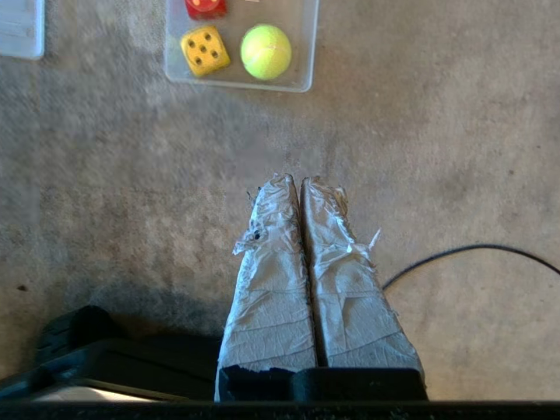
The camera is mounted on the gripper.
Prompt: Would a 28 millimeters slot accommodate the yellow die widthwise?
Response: No

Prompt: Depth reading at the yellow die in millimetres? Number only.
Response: 480

